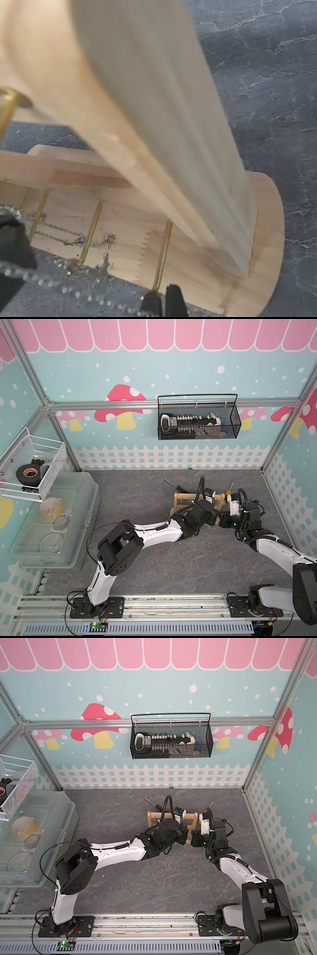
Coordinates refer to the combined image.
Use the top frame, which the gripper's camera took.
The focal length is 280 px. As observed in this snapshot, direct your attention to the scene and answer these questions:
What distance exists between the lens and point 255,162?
217mm

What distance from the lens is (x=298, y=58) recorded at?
238 mm

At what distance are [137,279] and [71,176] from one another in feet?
0.30

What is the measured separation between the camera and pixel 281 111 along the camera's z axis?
22.5 centimetres

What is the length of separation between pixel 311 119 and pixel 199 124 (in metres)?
0.18

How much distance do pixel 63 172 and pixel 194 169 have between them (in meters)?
0.12

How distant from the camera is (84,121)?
0.140 feet

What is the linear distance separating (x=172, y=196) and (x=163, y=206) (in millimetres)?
10

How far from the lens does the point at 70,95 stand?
0.04 metres

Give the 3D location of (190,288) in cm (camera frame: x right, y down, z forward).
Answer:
(2.2, 8.2, 19.3)

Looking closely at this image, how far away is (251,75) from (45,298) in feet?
0.82

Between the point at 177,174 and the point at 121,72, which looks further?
the point at 177,174

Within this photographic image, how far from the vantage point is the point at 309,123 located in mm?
213

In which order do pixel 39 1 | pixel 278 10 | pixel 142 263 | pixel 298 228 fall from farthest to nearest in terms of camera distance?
pixel 278 10 → pixel 142 263 → pixel 298 228 → pixel 39 1

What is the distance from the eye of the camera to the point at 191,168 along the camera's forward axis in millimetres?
65

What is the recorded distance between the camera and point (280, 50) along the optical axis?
9.77 inches

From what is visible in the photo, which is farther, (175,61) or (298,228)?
(298,228)

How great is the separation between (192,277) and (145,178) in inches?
6.16

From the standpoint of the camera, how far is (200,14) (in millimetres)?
304

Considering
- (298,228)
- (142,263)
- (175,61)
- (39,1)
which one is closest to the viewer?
(39,1)

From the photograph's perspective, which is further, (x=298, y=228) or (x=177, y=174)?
(x=298, y=228)

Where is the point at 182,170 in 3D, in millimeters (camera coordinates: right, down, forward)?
(5, 2, 60)

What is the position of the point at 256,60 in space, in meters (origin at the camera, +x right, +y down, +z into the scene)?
(0.088, -0.082, 0.254)
